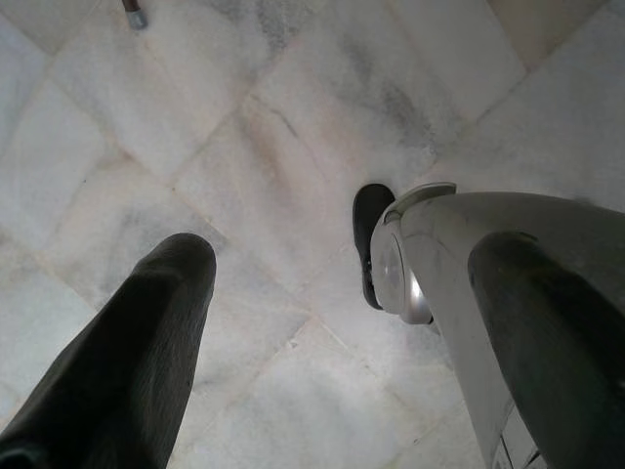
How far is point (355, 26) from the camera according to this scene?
0.573 meters

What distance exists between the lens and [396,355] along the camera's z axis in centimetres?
62.6

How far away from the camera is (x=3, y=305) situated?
659mm

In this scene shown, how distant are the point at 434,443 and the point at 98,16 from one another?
0.840 meters

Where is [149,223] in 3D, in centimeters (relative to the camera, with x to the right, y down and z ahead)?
(-26.1, -1.7, 62.4)

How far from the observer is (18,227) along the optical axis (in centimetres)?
63.8

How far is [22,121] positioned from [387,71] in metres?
0.563

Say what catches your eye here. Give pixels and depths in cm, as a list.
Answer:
- pale tiled floor (284, 128): 59.4 cm

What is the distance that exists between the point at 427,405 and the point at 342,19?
23.82 inches

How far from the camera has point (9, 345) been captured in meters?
0.668

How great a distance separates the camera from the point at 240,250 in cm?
62.1

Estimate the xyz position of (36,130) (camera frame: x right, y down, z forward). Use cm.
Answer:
(-43.4, -16.1, 61.4)

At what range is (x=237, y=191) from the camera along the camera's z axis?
610mm

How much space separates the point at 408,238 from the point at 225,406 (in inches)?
19.72

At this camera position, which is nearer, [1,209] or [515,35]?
[515,35]

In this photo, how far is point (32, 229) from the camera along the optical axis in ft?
2.088

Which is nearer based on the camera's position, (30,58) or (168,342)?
(168,342)

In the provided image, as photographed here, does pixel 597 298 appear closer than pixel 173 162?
Yes
